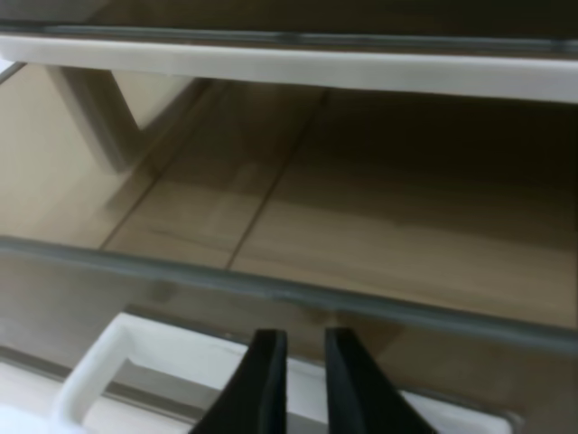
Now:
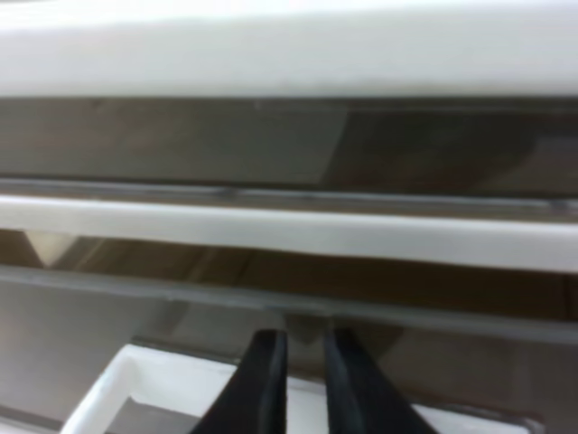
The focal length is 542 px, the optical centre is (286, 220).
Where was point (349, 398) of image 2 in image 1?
on the gripper
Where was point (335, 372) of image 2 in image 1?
on the gripper
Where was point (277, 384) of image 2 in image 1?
on the gripper
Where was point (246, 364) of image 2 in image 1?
on the gripper
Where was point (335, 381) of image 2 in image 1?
on the gripper
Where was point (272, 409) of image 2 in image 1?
on the gripper
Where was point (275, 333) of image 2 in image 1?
on the gripper
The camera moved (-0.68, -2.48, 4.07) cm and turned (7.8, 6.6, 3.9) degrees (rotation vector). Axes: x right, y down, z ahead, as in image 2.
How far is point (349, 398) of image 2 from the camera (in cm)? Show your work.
Same point in image 1: it moves with the camera, so can't triangulate
Estimated depth ≈ 8.8 cm
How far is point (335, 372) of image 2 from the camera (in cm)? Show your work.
Same point in image 1: it moves with the camera, so can't triangulate
Estimated depth ≈ 9.8 cm
